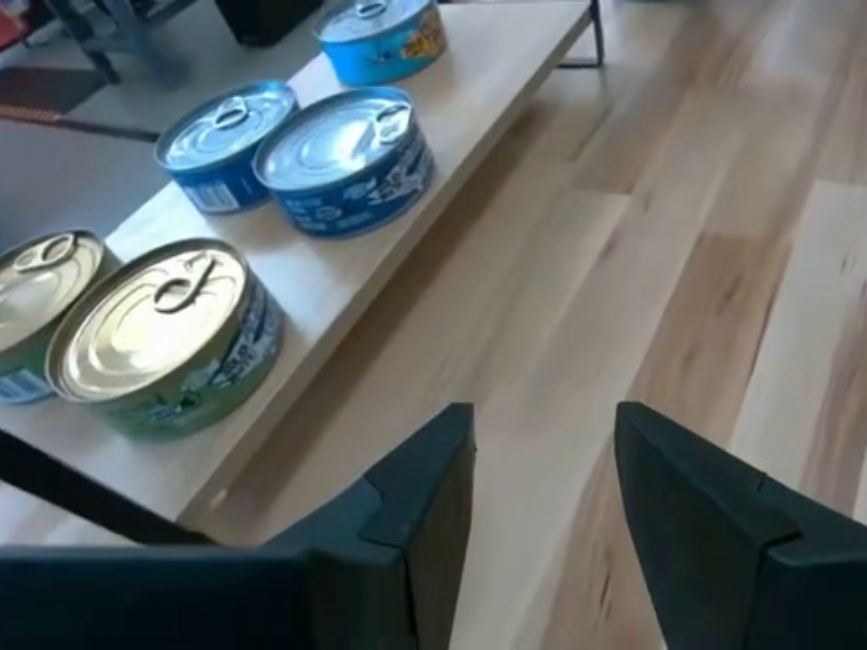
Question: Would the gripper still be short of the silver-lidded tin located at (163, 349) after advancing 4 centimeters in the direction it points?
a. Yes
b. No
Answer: a. Yes

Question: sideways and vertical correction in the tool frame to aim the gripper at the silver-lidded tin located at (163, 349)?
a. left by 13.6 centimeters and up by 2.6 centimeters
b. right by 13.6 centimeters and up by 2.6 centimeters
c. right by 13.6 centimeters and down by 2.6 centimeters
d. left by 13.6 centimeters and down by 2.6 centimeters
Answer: d. left by 13.6 centimeters and down by 2.6 centimeters

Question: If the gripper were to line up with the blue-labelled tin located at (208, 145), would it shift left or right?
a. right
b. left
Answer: b. left

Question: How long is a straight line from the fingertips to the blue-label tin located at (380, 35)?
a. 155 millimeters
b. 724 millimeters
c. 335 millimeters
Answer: c. 335 millimeters

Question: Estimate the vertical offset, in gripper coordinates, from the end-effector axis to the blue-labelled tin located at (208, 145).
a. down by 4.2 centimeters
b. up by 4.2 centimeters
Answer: b. up by 4.2 centimeters

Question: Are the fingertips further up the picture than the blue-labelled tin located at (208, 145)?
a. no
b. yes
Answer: a. no

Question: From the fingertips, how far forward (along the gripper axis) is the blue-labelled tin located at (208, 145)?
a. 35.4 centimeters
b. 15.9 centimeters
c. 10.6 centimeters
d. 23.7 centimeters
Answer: d. 23.7 centimeters

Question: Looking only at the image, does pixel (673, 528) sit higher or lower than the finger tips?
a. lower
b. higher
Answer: a. lower

